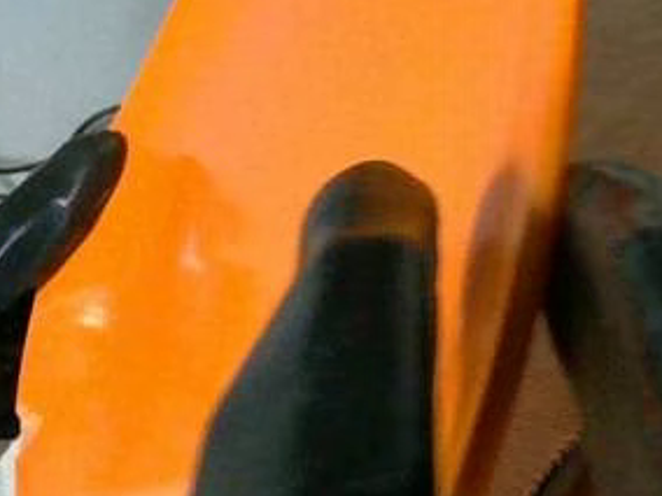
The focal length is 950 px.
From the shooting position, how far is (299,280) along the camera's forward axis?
79 millimetres

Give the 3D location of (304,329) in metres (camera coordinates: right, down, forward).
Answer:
(-0.002, 0.006, 0.072)

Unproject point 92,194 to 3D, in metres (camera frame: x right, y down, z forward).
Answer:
(-0.073, -0.018, 0.299)

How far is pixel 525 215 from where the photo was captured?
0.293 ft

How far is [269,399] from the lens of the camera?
0.224 ft

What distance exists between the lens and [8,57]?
82.4 centimetres

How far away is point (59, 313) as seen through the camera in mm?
303

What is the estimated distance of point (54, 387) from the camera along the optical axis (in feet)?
0.97

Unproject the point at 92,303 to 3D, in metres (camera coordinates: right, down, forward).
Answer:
(-0.072, 0.016, 0.297)

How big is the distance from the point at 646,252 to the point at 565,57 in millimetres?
24

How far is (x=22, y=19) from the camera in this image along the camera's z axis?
32.37 inches

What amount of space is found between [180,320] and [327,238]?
0.20 metres

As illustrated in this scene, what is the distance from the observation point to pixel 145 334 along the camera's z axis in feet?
0.94

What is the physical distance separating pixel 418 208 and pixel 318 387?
0.075 feet

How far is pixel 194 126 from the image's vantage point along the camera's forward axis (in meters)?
0.28

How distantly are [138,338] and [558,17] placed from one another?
0.723 feet
